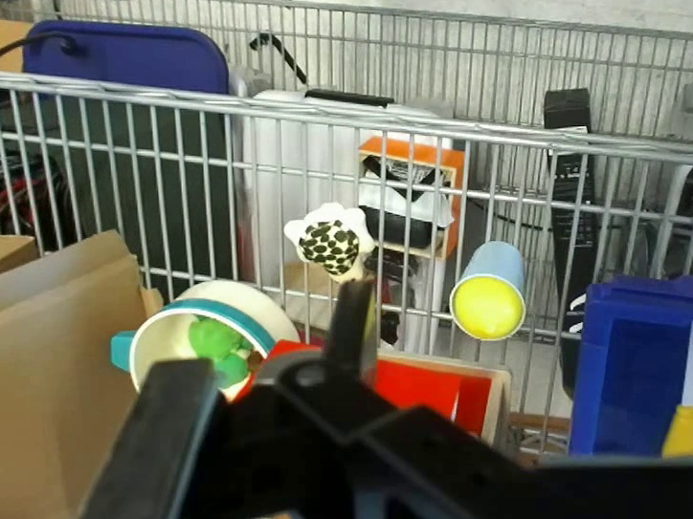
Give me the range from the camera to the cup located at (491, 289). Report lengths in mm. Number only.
432
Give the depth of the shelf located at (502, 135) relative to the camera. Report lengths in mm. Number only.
471
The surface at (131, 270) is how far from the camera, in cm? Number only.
61.3
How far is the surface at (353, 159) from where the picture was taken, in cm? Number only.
89.6
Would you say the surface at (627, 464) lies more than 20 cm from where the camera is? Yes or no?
no
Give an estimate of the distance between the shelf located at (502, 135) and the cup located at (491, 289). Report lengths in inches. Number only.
4.4
